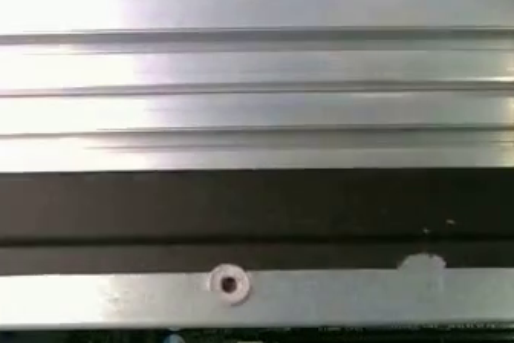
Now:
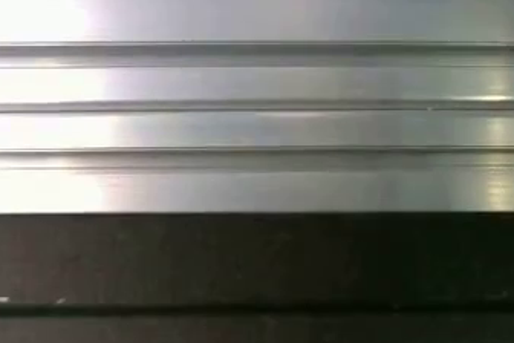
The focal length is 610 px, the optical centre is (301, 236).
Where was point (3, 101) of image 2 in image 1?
[167, 85]
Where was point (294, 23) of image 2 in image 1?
[435, 10]
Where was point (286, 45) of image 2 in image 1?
[428, 30]
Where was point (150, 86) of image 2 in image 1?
[302, 69]
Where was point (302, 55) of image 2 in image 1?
[440, 40]
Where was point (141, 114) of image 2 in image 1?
[292, 95]
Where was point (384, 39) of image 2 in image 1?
out of view
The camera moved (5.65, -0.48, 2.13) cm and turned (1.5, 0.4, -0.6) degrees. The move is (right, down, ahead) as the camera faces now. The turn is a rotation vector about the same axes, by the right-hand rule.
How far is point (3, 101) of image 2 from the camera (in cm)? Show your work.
In image 1: (167, 85)
Lens distortion: small
With the camera's turn undone = (167, 85) rotated by (-1.5, -0.4, 0.6) degrees = (165, 100)
Parallax in x = 165 - 3 = 162 px
Pixels from centre = 165 - 301 = -136 px
Depth = (focal length * move right - pixels from centre * move ahead) / parallax = (610 * 5.65 - (-136) * 2.13) / 162 = (3446.5 - (-289.68)) / 162 = 3736.18 / 162 = 23.1 cm
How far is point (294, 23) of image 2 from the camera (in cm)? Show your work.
In image 1: (435, 10)
Lens distortion: small
With the camera's turn undone = (435, 10) rotated by (-1.5, -0.4, 0.6) degrees = (432, 30)
Parallax in x = 432 - 294 = 138 px
Pixels from centre = 432 - 301 = 131 px
Depth = (focal length * move right - pixels from centre * move ahead) / parallax = (610 * 5.65 - 131 * 2.13) / 138 = (3446.5 - 279.03) / 138 = 3167.47 / 138 = 23.0 cm
